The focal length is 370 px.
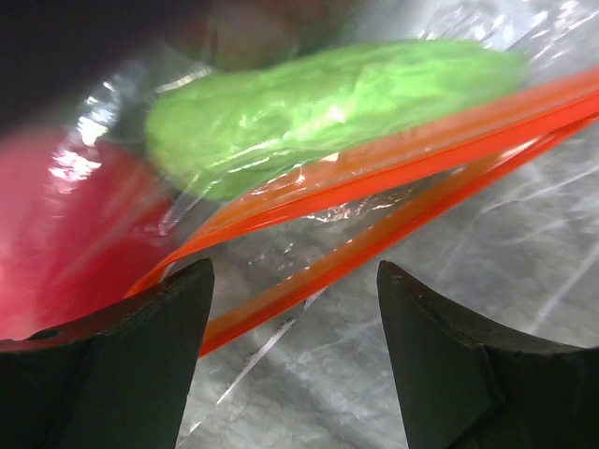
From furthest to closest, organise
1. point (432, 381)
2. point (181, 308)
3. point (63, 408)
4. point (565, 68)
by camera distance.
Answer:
point (565, 68) > point (181, 308) > point (432, 381) > point (63, 408)

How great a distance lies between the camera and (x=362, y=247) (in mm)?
157

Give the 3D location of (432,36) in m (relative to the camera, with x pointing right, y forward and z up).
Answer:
(0.048, 0.138, 0.070)

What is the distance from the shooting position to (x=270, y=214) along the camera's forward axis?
15.0 centimetres

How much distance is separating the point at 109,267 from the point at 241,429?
0.342 ft

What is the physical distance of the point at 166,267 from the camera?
0.16 metres

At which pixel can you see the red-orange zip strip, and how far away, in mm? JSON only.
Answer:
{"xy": [393, 159], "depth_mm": 142}

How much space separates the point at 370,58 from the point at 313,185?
5.2cm

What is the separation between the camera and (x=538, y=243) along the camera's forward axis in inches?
5.83

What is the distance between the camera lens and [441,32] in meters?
0.14

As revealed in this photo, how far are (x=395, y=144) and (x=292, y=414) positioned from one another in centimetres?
13.7

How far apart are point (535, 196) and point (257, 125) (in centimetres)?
11.4

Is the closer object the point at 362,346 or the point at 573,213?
the point at 573,213

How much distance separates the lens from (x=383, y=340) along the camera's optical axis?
0.544 feet

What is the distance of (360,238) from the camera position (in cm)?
15.7

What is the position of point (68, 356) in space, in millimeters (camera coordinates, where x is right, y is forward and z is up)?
(-40, 61, -22)

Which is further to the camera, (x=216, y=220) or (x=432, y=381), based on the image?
(x=216, y=220)

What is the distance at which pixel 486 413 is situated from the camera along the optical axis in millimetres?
61
